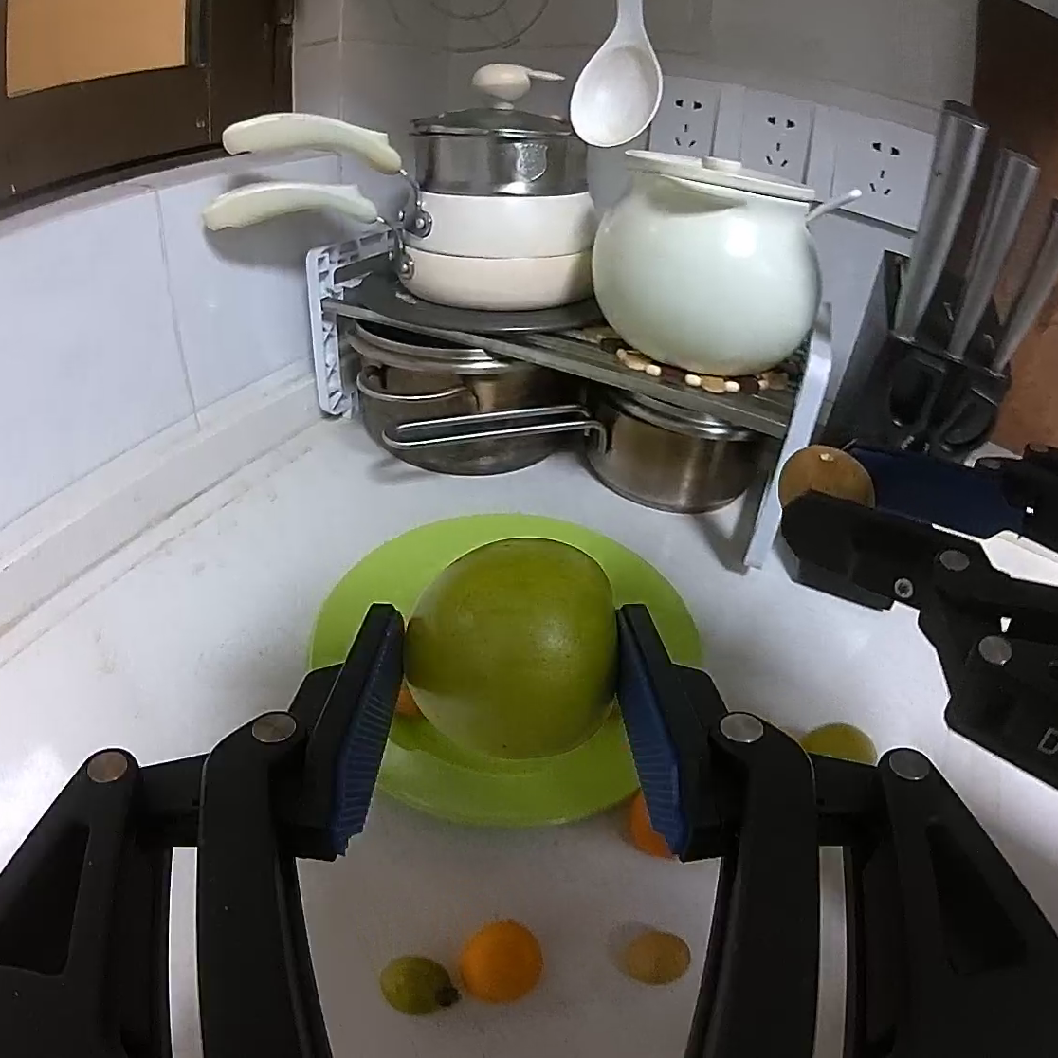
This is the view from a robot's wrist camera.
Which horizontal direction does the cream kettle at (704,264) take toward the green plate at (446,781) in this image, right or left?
left
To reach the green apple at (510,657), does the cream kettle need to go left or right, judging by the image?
left
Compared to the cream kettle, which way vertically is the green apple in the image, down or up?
down
